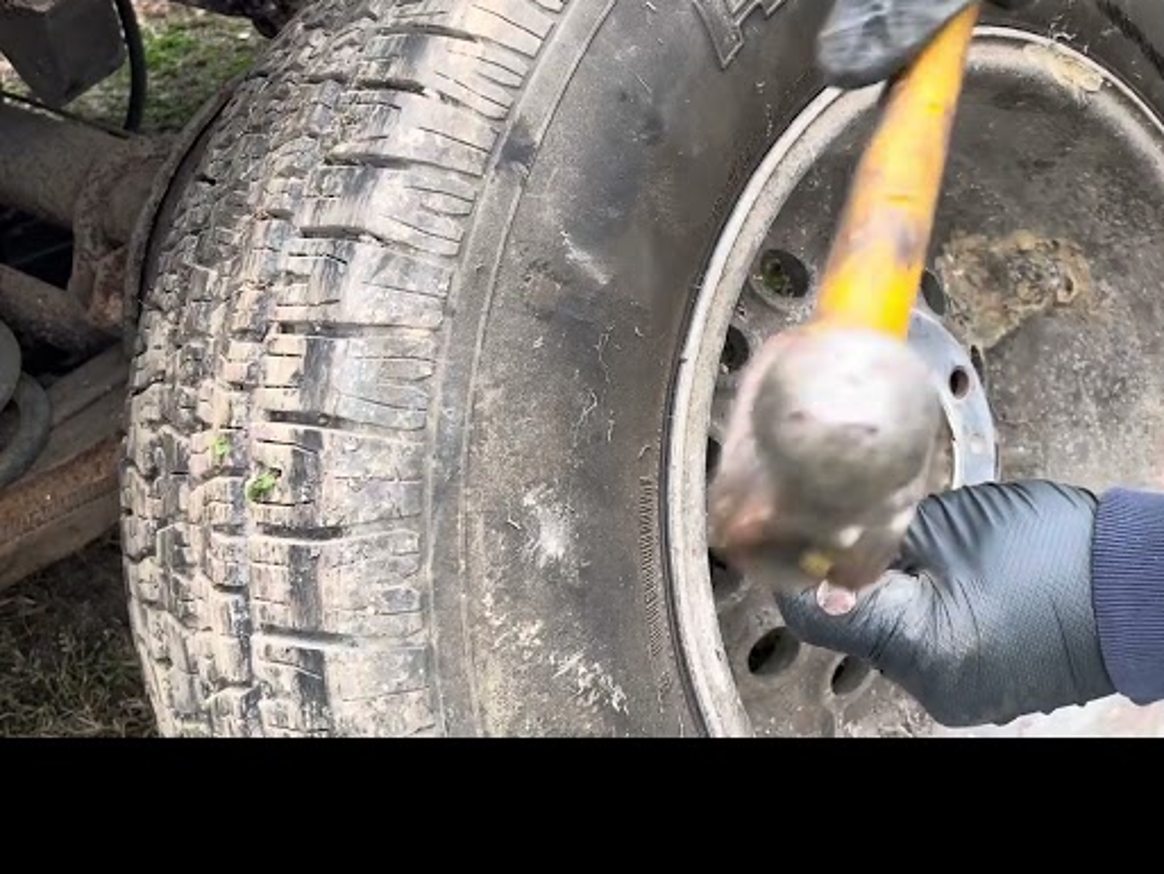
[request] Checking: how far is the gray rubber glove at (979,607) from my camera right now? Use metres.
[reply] Approx. 1.149 metres.
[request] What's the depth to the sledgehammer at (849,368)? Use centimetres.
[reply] Approx. 80.0 centimetres.
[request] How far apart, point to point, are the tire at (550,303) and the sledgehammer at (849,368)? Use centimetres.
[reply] Approx. 26.2 centimetres.
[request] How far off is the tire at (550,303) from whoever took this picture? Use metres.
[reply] Approx. 1.027 metres.
